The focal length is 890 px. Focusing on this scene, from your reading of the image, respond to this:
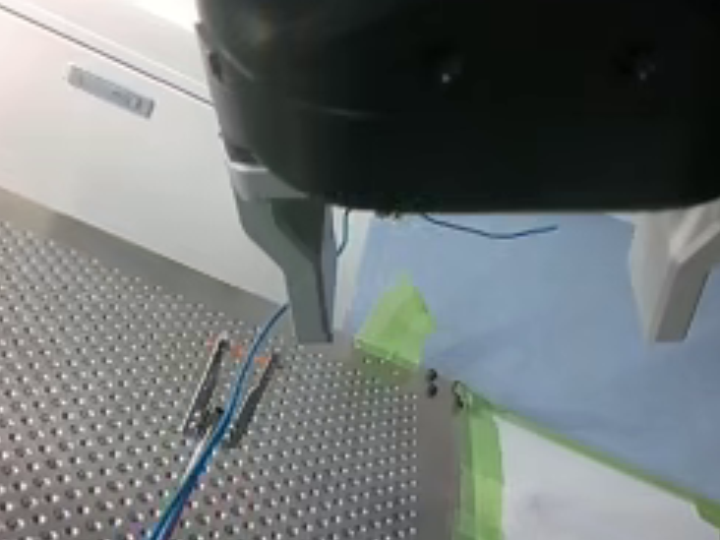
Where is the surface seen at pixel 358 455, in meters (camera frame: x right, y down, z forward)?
(-0.001, 0.152, 0.732)

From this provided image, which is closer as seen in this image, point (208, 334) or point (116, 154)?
point (208, 334)

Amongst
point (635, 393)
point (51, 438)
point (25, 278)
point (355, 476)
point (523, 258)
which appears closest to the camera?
point (51, 438)

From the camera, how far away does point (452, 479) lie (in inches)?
29.96

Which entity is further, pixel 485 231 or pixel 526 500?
pixel 485 231

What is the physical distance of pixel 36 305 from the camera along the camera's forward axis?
732 millimetres

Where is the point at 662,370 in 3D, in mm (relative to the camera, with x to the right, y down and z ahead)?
(383, 127, 1114)

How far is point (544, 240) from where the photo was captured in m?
1.253

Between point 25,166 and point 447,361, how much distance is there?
70.9 centimetres

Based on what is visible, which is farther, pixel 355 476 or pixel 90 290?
pixel 90 290

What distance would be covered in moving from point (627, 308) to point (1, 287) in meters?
0.787

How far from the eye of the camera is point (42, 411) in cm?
62.3

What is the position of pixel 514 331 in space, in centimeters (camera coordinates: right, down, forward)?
(19.2, 7.7, 110.2)

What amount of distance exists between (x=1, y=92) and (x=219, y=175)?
317mm

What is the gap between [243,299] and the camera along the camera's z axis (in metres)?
0.886

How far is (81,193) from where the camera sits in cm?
134.6

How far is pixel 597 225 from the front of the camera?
4.287 feet

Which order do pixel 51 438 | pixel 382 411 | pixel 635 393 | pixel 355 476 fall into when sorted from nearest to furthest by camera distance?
pixel 51 438 < pixel 355 476 < pixel 382 411 < pixel 635 393

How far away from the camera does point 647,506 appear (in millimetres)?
879

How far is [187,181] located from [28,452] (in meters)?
0.788

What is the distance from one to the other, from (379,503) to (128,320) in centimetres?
26.3

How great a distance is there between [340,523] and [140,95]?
82.7 centimetres

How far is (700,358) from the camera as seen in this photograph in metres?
1.151
